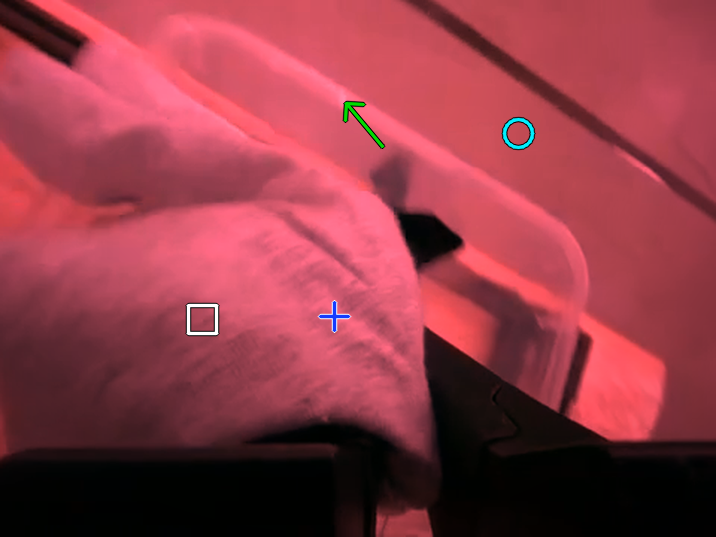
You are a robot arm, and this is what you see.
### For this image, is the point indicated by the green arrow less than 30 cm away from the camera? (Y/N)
Y

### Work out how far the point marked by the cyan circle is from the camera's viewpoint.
roughly 158.8 cm

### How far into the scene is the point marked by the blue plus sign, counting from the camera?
roughly 8.0 cm

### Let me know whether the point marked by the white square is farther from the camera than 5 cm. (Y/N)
Y

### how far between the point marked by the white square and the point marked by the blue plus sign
roughly 2.1 cm

